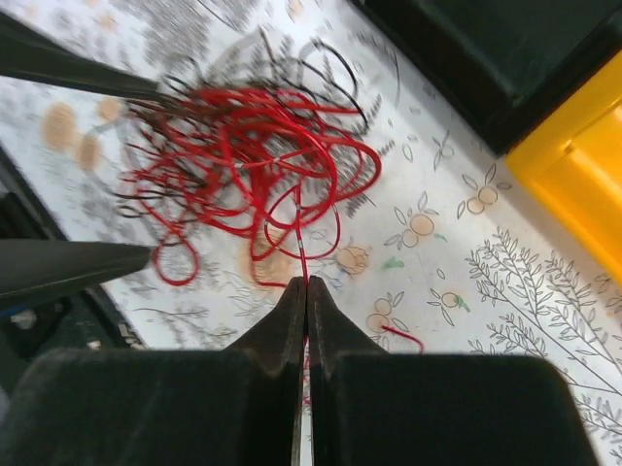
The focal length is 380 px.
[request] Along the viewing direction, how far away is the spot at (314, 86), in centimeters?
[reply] 23.2 cm, roughly.
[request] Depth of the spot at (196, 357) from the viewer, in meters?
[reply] Estimated at 0.034 m.
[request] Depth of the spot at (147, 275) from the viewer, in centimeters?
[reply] 27.5 cm or so.
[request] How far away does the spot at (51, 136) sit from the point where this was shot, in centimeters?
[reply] I'd estimate 31.0 cm.
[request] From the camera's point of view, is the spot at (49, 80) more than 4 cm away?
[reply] Yes.
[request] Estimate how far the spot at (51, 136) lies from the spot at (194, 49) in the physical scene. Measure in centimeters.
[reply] roughly 14.9 cm
